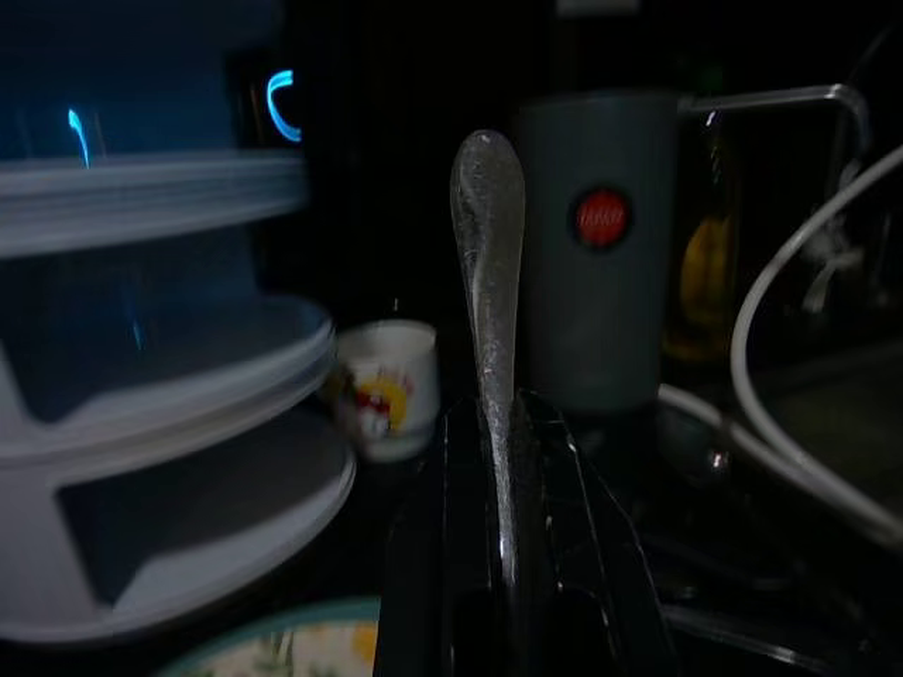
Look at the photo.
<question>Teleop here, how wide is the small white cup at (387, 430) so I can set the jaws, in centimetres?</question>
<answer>Something like 6.1 centimetres.</answer>
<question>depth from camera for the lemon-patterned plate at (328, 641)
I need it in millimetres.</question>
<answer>Somewhere near 221 millimetres.</answer>
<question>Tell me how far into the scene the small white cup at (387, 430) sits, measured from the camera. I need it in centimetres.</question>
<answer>About 39.0 centimetres.</answer>
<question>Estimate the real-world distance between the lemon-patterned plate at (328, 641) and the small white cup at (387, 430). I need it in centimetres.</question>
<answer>The distance is about 17.8 centimetres.</answer>
